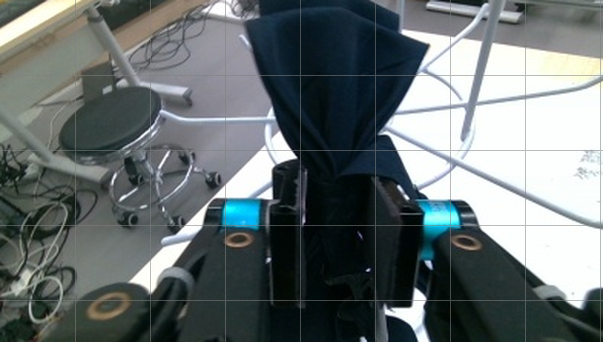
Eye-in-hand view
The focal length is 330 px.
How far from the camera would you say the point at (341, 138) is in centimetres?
9.5
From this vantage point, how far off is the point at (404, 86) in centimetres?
9.8
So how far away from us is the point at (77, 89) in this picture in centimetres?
203.9
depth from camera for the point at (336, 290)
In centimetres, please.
9.5
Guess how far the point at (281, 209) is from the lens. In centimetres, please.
8.0
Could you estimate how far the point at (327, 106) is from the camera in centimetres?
9.4
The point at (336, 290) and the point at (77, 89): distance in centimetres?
245.4
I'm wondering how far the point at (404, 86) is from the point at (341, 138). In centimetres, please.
2.5
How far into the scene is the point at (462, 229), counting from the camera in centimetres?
7.6
